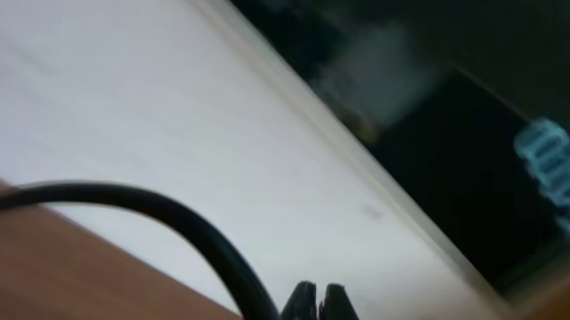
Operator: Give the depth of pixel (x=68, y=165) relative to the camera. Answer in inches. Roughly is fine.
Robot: 24
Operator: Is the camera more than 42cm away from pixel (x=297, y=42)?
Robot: yes
